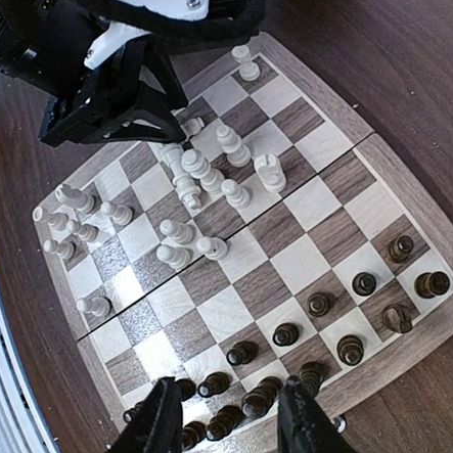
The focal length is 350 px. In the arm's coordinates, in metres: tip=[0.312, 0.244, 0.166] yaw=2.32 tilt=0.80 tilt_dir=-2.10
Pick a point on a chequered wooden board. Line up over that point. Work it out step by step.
Chequered wooden board: pixel (301, 241)
Spot straight below the gripper: (285, 353)
Offset right in the image ~ 0.014 m
Offset up in the image ~ 0.073 m
Image right, in the arm's axes = (cos(yaw), sin(yaw)) = (cos(2.32), sin(2.32)) = (-0.681, 0.732)
Image up, in the arm's axes = (-sin(yaw), cos(yaw)) = (-0.732, -0.681)
Move = offset right * image right + offset up * image up = 0.014 * (-0.681, 0.732) + 0.073 * (-0.732, -0.681) = (-0.063, -0.039) m
Goal = tip + move = (0.312, 0.244) + (-0.063, -0.039) = (0.249, 0.205) m
Length of the move = sqrt((-0.063)**2 + (-0.039)**2) = 0.074 m
Lined up to begin with (within 0.02 m)? 0.074 >= 0.02, so no
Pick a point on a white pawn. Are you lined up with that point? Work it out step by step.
White pawn: pixel (239, 154)
Spot straight below the gripper: (285, 353)
Offset right in the image ~ -0.023 m
Offset up in the image ~ 0.137 m
Image right, in the arm's axes = (cos(yaw), sin(yaw)) = (cos(2.32), sin(2.32)) = (-0.681, 0.732)
Image up, in the arm's axes = (-sin(yaw), cos(yaw)) = (-0.732, -0.681)
Move = offset right * image right + offset up * image up = -0.023 * (-0.681, 0.732) + 0.137 * (-0.732, -0.681) = (-0.085, -0.110) m
Goal = tip + move = (0.312, 0.244) + (-0.085, -0.110) = (0.227, 0.134) m
Length of the move = sqrt((-0.085)**2 + (-0.110)**2) = 0.139 m
Lined up (within 0.02 m)? 0.139 >= 0.02, so no
